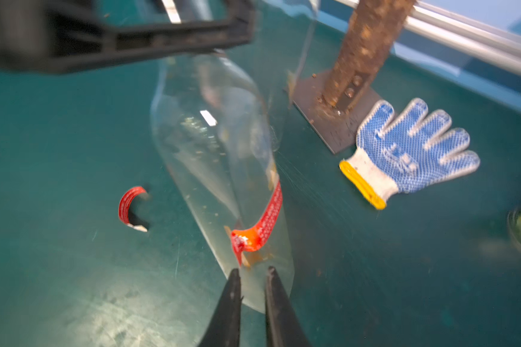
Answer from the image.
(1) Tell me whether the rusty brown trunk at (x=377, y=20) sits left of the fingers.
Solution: No.
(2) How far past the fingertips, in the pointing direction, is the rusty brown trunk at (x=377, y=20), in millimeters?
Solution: About 194 mm.
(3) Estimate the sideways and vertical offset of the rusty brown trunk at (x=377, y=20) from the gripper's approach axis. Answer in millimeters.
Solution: 134 mm right, 123 mm up.
